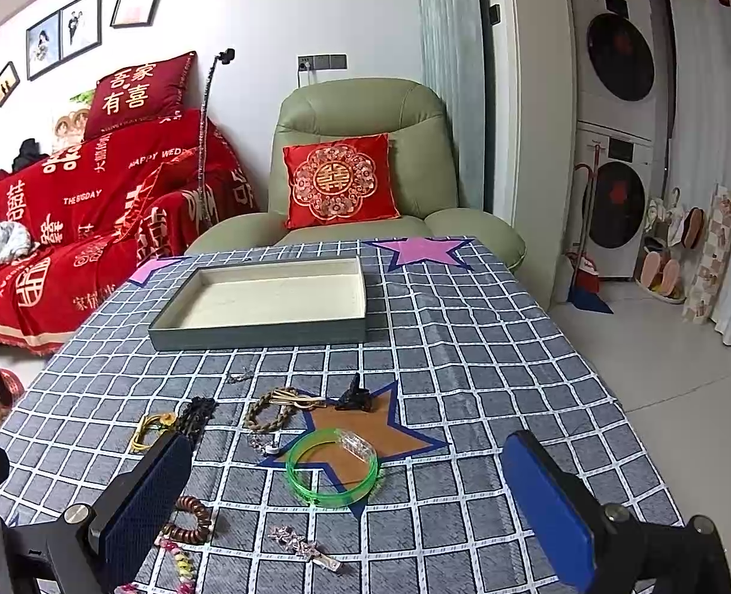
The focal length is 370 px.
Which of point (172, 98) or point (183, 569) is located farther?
point (172, 98)

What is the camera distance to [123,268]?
3.769 ft

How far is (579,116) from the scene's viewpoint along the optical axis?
1.41m

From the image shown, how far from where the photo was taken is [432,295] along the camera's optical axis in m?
0.55

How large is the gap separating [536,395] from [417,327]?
7.12 inches

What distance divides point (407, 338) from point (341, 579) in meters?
0.30

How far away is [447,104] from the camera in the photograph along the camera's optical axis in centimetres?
147.8

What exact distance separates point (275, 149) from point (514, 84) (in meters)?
1.02

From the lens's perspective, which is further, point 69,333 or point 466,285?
point 69,333

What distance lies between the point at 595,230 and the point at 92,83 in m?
3.02

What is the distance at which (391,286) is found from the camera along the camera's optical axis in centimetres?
58.4

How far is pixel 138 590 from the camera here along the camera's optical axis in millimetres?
165

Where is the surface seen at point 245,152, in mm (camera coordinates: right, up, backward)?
(-649, 811, -1856)

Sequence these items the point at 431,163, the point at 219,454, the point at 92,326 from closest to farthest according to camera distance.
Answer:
the point at 219,454
the point at 92,326
the point at 431,163

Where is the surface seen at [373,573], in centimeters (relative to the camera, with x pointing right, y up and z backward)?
(0.8, -18.8, -20.0)

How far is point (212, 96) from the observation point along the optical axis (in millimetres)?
1699

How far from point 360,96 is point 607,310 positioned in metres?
1.57

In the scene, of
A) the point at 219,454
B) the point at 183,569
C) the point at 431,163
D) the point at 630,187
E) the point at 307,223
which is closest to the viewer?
the point at 183,569

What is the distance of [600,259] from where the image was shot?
1.76 metres

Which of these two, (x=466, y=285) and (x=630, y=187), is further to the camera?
(x=630, y=187)

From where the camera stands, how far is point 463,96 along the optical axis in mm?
1324

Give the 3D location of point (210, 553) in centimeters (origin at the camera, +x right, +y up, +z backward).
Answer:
(-11.3, -18.8, -20.6)

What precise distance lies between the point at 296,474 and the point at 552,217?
4.836 ft
